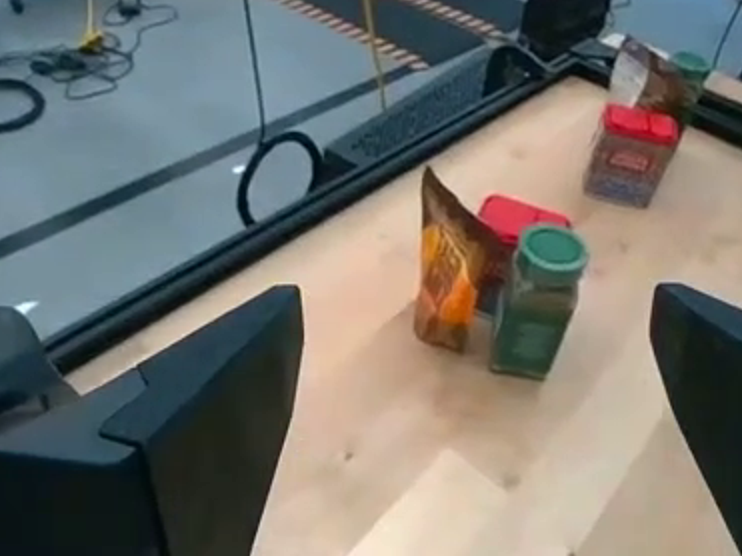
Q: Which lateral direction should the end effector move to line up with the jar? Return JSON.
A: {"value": "right"}
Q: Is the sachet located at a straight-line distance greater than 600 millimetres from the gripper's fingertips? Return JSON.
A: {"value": false}
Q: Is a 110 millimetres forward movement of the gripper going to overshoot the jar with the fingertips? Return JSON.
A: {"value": false}
